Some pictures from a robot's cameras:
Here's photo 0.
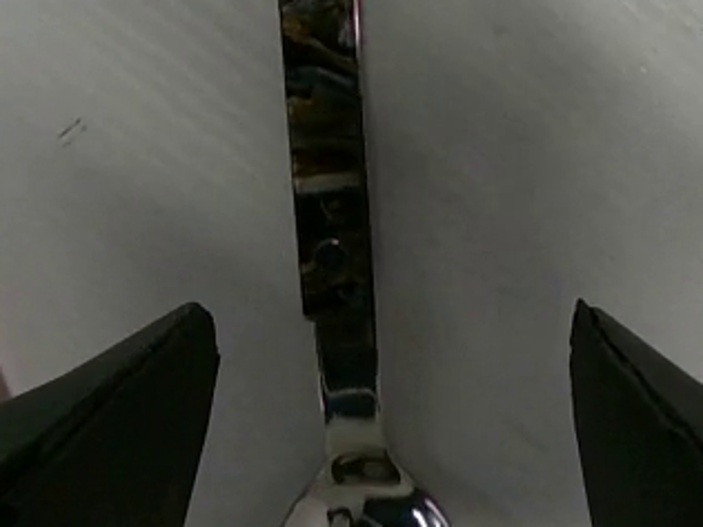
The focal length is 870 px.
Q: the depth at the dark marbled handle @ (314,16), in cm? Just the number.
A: 14.4
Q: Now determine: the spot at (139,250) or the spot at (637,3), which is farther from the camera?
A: spot at (139,250)
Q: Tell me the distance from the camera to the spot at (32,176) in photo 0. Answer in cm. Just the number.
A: 16.7
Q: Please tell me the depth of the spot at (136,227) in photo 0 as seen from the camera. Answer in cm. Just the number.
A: 16.8
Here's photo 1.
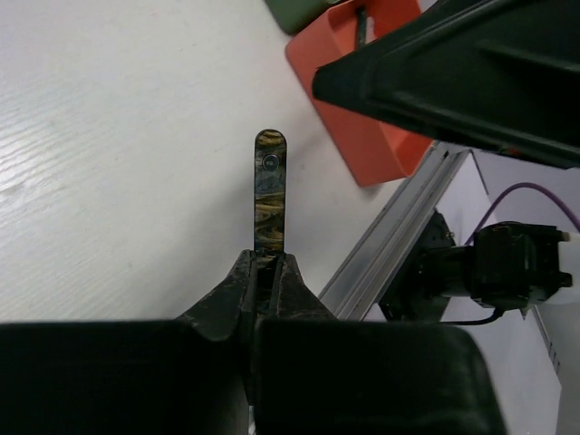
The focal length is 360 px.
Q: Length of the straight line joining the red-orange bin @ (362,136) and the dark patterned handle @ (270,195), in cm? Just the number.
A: 25.9
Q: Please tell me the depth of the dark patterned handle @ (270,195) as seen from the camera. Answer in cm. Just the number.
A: 13.3
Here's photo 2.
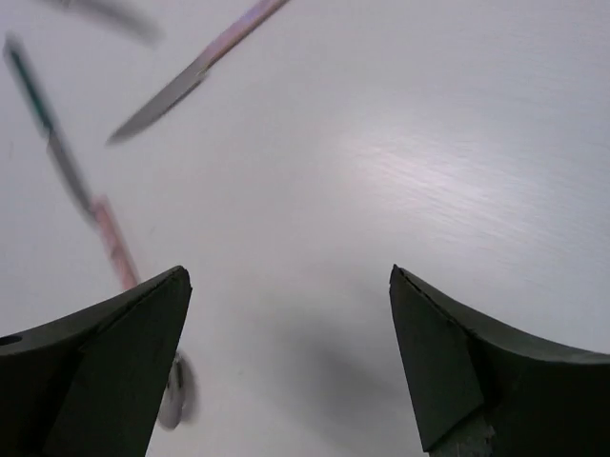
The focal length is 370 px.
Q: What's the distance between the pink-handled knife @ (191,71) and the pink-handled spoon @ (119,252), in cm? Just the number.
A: 17.2
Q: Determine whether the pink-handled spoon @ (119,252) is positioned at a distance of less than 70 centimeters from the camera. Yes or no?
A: Yes.
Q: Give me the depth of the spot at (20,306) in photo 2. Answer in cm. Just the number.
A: 37.2
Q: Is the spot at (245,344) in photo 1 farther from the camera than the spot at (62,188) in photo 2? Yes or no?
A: No.
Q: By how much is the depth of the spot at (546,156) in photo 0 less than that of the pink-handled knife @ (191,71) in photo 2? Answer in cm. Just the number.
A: 16.7
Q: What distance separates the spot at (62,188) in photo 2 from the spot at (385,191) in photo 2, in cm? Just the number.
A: 30.8
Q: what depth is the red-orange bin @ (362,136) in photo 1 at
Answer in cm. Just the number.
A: 36.5
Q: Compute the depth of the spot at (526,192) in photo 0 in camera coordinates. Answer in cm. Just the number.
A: 15.5
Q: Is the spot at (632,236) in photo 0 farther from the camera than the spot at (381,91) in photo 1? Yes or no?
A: Yes.
